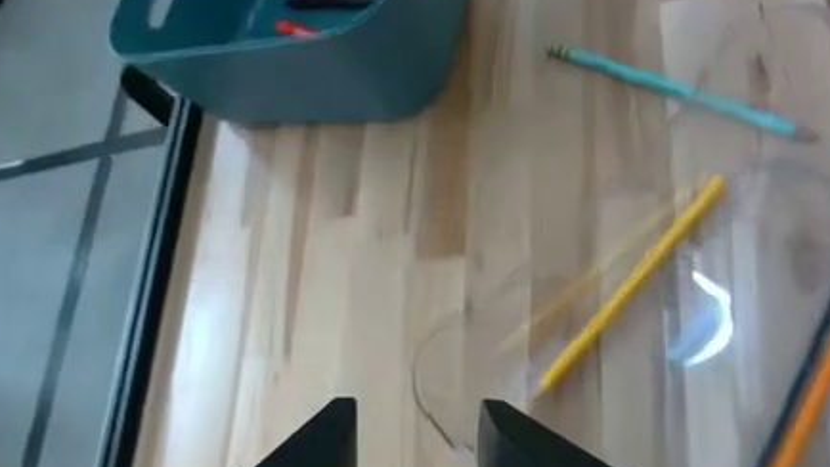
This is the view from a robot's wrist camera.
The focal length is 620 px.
Operator: L/R offset to the teal bin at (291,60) from the tips in cm? Use signs: + is left.
Robot: +6.8
Operator: How far should the end effector advance along its axis to be level with the teal bin in cm?
Robot: 37.2
